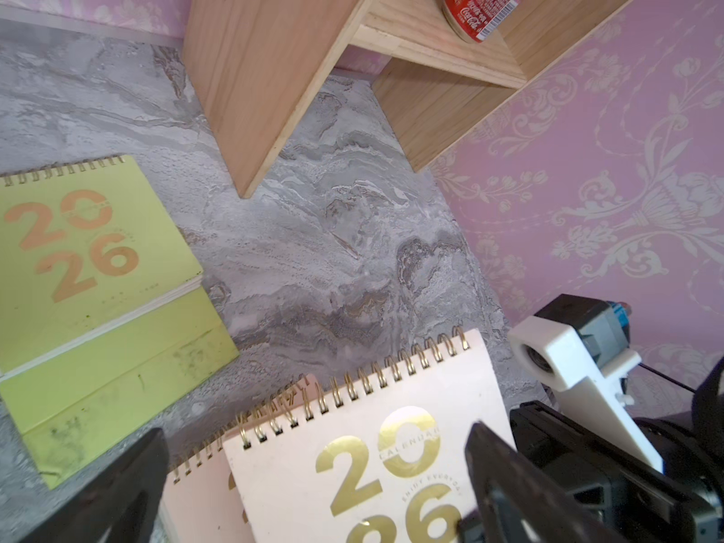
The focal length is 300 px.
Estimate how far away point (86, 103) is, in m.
0.309
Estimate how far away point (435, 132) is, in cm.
55.8
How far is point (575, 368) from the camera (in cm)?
16.4
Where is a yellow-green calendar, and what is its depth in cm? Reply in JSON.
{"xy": [67, 266], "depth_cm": 24.3}
